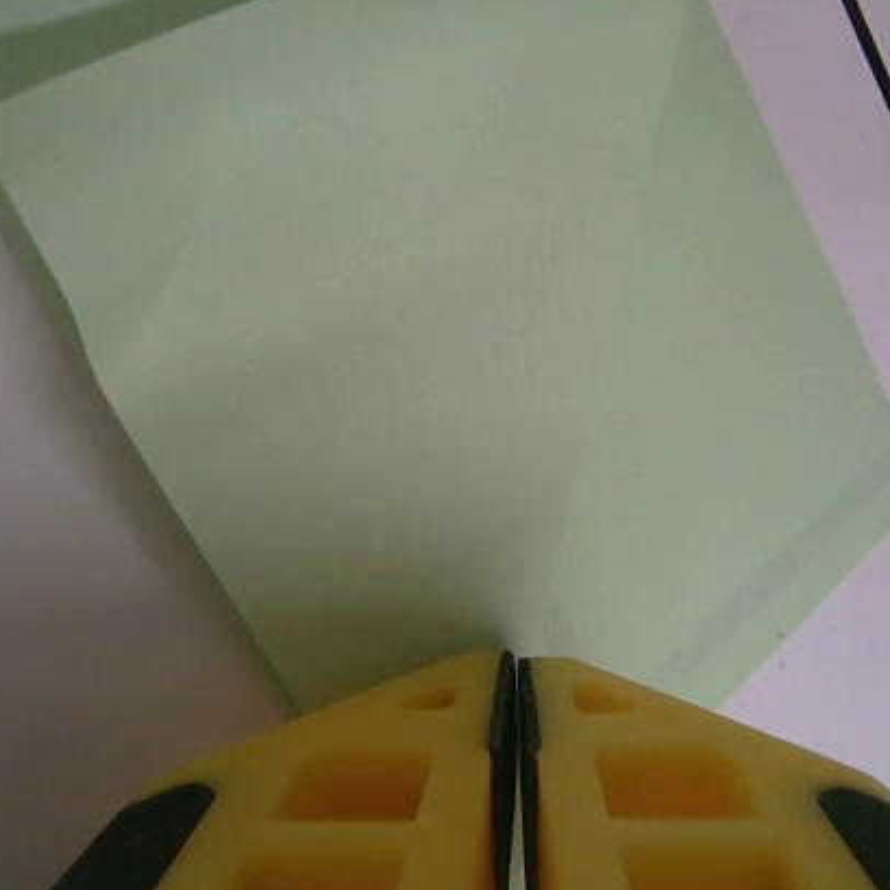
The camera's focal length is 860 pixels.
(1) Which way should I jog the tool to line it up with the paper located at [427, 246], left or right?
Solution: Left, as far as I can tell.
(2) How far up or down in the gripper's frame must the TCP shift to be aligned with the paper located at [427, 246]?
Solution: It's 1.7 in up in the gripper's frame.
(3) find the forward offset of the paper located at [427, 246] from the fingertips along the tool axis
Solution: Estimated 1.0 in.
